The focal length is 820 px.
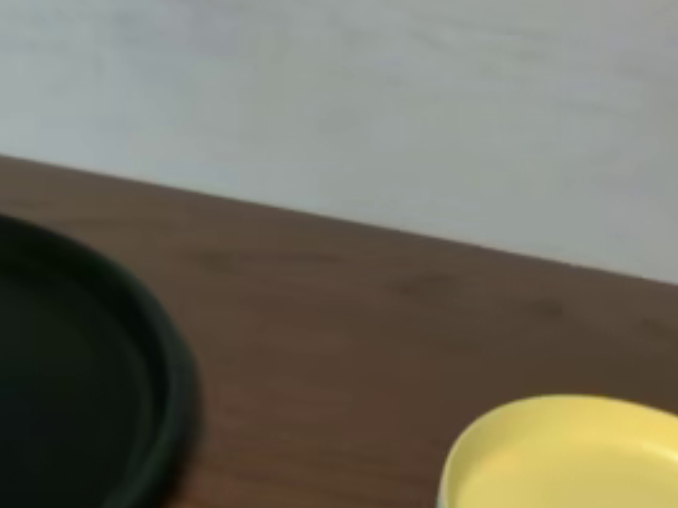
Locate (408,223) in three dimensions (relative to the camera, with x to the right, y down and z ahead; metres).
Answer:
(0.051, -0.021, 0.618)

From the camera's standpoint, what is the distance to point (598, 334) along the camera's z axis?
1.714 ft

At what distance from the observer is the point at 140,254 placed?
53.4cm

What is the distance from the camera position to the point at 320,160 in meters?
0.607

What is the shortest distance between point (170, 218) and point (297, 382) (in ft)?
0.692

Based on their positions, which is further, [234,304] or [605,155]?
[605,155]

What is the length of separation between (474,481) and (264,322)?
17.8 centimetres

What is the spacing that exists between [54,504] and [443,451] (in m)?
0.181

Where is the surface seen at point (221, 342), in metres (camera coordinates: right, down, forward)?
(-0.066, 0.050, 0.454)

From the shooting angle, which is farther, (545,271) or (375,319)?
(545,271)

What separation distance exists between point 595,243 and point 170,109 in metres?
0.324

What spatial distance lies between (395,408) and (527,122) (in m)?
0.251

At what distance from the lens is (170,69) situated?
59.3 cm

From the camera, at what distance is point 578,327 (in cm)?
52.9

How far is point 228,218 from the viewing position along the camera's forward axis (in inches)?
23.78

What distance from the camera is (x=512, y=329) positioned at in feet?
1.684

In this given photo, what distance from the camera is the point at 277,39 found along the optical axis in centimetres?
57.5

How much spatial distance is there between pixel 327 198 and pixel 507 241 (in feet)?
0.448

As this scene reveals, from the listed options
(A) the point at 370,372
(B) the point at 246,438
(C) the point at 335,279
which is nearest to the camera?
(B) the point at 246,438

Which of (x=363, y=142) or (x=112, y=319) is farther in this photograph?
(x=363, y=142)

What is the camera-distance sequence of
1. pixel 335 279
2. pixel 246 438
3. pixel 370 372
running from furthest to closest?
pixel 335 279, pixel 370 372, pixel 246 438

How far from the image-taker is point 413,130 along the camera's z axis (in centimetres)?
58.9

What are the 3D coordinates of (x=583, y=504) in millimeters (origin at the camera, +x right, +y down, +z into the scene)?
(108, 111, 359)
